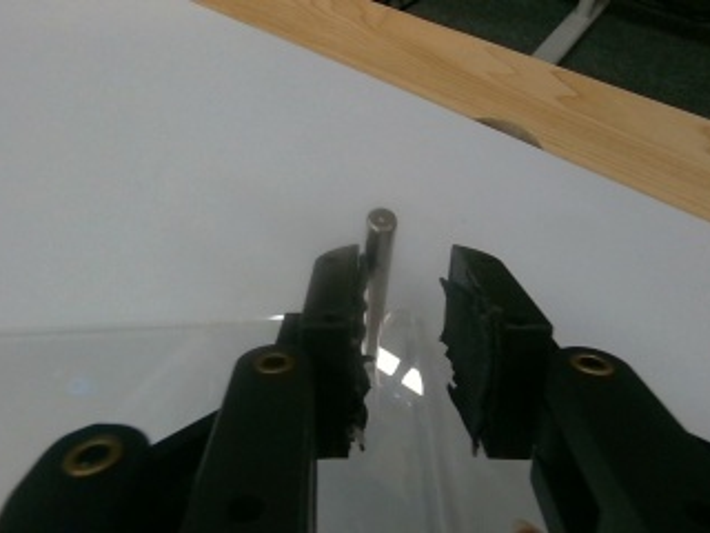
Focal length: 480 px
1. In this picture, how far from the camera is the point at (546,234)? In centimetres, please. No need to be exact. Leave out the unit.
18
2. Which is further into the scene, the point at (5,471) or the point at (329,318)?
point at (5,471)
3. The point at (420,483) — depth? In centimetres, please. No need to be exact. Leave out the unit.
13
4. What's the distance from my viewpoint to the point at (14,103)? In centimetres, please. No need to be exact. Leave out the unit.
23
